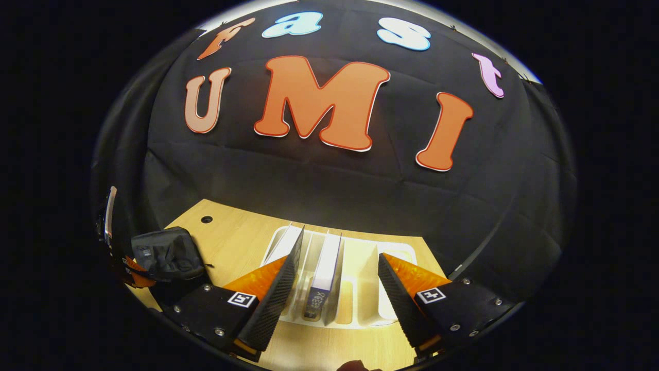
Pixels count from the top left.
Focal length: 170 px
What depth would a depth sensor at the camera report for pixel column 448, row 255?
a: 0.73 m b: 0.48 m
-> a
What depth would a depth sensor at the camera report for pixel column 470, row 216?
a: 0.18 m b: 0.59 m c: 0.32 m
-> b
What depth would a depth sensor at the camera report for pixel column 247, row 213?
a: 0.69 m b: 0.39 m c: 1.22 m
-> a
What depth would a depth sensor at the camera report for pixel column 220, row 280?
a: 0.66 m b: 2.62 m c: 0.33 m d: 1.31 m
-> c
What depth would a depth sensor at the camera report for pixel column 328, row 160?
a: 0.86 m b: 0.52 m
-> b
